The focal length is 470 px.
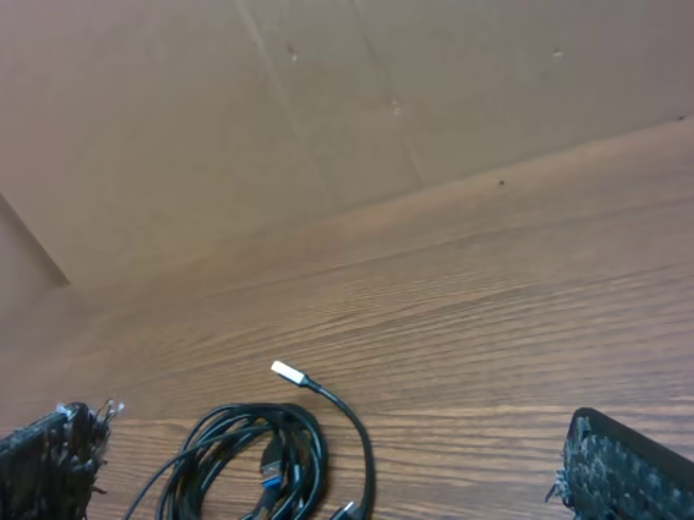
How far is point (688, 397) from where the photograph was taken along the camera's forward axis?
0.257 m

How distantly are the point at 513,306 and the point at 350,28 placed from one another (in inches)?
15.30

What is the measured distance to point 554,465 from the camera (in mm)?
257

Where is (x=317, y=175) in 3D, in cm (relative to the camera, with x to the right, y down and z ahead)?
(-4.3, -12.3, 68.2)

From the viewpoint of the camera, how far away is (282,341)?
470 millimetres

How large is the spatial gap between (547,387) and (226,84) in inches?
22.06

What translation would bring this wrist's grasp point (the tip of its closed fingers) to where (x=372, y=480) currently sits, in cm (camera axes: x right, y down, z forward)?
(1.7, 10.4, 19.9)

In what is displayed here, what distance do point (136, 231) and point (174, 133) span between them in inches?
9.32

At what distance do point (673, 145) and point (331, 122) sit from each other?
0.390 meters

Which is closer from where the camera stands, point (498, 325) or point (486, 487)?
point (486, 487)

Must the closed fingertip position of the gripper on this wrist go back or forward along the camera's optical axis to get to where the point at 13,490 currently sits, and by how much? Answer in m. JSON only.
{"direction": "back", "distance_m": 0.027}

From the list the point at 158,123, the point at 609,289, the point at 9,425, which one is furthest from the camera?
the point at 158,123

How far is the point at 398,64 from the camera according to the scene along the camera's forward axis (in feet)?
1.862

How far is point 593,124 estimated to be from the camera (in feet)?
1.774

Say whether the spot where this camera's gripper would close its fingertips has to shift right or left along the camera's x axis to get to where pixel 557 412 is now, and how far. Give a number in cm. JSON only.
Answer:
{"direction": "right", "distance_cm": 12.8}

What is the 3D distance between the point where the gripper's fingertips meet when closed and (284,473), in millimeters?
246

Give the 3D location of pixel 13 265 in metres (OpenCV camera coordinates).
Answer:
(-0.713, 0.011, 0.985)

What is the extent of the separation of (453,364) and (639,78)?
391 mm

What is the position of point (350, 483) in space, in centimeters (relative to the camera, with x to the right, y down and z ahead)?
(0.2, 14.3, 30.0)

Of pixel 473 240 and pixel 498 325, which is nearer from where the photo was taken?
pixel 498 325

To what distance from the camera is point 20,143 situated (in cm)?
82.8

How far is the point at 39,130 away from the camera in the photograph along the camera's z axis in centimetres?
79.7

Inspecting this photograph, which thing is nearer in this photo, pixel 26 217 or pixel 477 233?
pixel 477 233

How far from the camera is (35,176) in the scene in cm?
86.3

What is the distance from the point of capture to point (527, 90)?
54.1cm

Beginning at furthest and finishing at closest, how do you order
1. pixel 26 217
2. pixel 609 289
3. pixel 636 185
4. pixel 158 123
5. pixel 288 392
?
pixel 26 217, pixel 158 123, pixel 636 185, pixel 288 392, pixel 609 289

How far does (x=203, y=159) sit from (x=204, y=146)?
0.023m
